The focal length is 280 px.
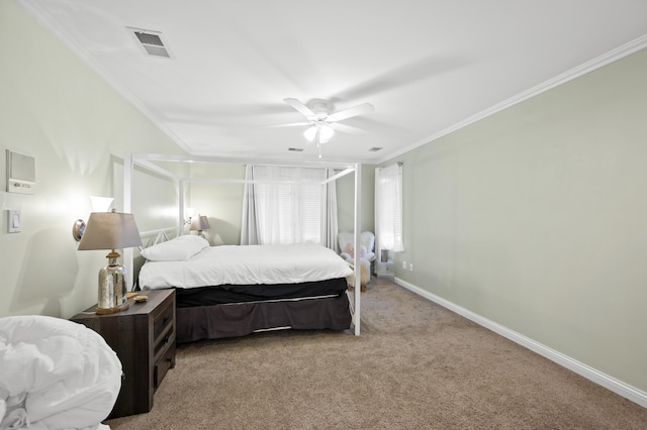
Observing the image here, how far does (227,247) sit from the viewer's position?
161 inches

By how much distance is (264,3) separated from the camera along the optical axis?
1.61 metres

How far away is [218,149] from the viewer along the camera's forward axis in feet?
16.6

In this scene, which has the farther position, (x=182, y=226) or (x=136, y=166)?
(x=182, y=226)

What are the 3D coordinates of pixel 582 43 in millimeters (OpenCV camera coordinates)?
(1794, -1185, 1967)

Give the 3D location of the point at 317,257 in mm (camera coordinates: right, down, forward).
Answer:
(-61, 468, 3096)

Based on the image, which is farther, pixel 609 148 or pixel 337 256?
pixel 337 256

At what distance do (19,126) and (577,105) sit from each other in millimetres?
3871

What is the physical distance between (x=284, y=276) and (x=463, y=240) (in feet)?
7.50

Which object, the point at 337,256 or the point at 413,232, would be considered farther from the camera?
the point at 413,232

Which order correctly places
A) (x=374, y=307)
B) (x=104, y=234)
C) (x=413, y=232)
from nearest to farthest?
1. (x=104, y=234)
2. (x=374, y=307)
3. (x=413, y=232)

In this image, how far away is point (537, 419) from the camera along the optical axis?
1.79 meters

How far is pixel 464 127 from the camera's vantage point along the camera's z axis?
3.55 m

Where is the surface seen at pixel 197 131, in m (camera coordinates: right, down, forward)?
(-1.76, -1.17, 3.98)

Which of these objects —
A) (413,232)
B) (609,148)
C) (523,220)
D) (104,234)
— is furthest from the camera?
(413,232)

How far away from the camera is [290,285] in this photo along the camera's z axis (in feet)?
9.56

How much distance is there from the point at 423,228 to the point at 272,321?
274 centimetres

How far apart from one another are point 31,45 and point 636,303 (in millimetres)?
4203

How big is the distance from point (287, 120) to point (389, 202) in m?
2.70

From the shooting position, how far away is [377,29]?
1.83 metres

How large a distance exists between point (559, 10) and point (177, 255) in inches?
136

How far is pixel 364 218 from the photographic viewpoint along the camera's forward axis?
6012mm

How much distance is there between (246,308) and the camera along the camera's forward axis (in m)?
2.82
